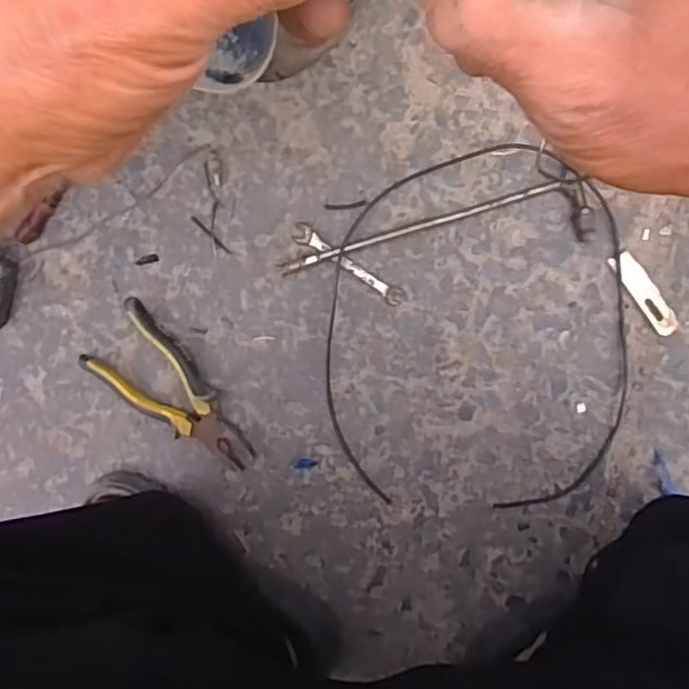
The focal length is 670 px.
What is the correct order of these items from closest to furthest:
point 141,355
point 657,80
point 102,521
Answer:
point 657,80, point 102,521, point 141,355

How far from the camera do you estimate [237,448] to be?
0.644 m

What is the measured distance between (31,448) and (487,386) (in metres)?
0.467

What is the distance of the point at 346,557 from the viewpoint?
652 mm

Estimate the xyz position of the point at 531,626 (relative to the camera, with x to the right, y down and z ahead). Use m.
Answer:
(0.167, 0.251, 0.596)

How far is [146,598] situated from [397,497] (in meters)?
0.263

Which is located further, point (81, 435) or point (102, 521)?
point (81, 435)

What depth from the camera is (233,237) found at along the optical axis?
63.4 cm

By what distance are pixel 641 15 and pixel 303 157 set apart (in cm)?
48.9

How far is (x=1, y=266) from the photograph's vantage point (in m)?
0.638

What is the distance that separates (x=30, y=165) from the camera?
17.6 centimetres

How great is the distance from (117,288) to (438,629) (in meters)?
0.456

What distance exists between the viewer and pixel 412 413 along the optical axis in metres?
0.625

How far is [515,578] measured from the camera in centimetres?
62.7

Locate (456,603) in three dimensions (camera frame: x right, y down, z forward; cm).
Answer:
(10.7, 24.9, 64.1)

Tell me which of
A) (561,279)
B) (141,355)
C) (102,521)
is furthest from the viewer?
(141,355)

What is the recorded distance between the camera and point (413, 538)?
63.8 centimetres

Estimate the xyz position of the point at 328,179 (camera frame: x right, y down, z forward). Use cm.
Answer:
(-1.5, -15.2, 61.5)

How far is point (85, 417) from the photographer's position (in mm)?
679

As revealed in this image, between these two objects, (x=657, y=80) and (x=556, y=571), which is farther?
(x=556, y=571)

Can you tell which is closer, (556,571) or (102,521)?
(102,521)

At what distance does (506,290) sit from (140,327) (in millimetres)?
345

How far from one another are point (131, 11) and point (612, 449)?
57.1 centimetres
